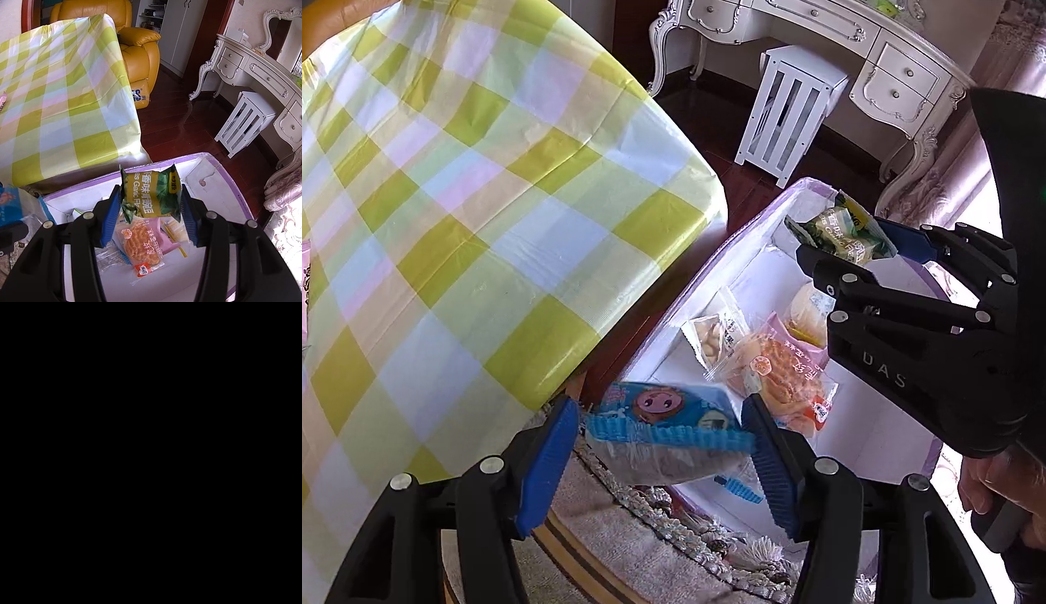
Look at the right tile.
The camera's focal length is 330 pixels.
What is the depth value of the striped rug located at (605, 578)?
about 3.6 inches
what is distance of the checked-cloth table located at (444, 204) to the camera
about 7.8 inches
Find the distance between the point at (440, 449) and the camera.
about 5.0 inches
